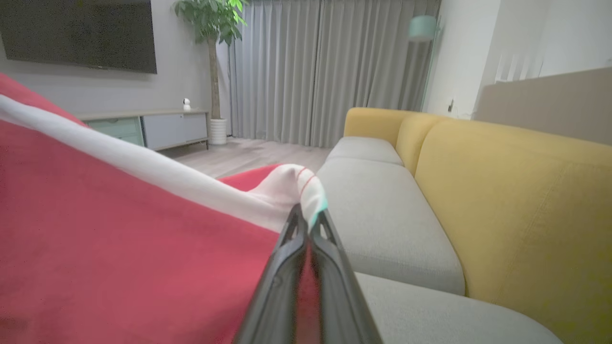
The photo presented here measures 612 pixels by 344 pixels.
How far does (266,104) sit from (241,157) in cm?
147.5

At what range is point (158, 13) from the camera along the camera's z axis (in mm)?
2454

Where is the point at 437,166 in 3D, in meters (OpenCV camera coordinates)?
(0.612, -0.112, 1.093)

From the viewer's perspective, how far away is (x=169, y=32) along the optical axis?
2.656 m

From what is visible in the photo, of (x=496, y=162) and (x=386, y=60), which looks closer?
(x=496, y=162)

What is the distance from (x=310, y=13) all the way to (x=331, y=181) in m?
3.391

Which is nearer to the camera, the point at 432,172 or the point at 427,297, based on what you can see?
the point at 427,297

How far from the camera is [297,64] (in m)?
3.632

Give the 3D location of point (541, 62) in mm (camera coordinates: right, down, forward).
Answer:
(1383, -757, 1303)

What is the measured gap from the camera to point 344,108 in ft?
11.999

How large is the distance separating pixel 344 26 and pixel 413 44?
3.234ft

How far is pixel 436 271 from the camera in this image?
1.976ft

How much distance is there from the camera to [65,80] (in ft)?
5.878

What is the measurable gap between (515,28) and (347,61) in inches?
94.45

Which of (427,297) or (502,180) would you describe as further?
(502,180)

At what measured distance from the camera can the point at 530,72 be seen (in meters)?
1.327

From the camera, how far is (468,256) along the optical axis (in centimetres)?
64.0
